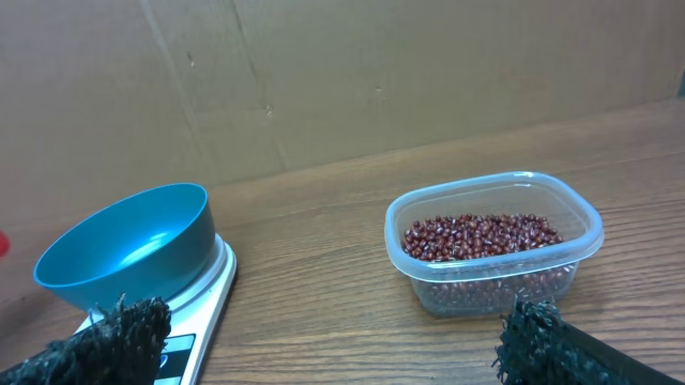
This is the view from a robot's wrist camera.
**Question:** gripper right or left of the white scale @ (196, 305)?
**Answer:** right

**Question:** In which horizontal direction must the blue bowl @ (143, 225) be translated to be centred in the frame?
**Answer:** right

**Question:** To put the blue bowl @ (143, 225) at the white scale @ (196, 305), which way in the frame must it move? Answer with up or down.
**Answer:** down

